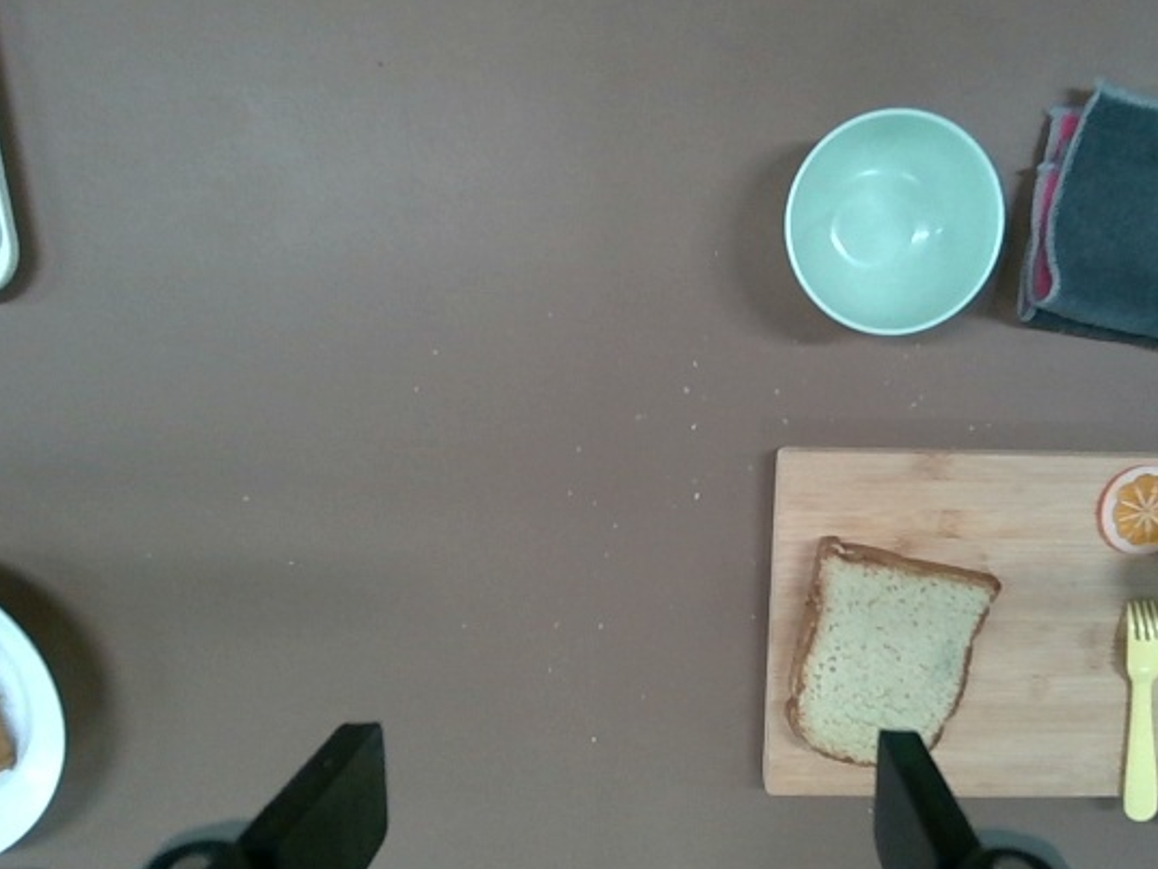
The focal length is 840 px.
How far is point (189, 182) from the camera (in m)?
0.496
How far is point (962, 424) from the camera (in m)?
0.529
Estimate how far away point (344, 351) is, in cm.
51.6
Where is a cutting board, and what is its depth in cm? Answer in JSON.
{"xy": [1035, 731], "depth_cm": 55.8}
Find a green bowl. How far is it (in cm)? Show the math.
Pixel: (895, 202)
Edges: (894, 109), (894, 333)
Span in the image = 333 − 109 = 224 px
Physical span ≈ 12.1 cm
Distance = focal length × physical span / span in the image = 840 × 12.1 / 224 = 45.4 cm
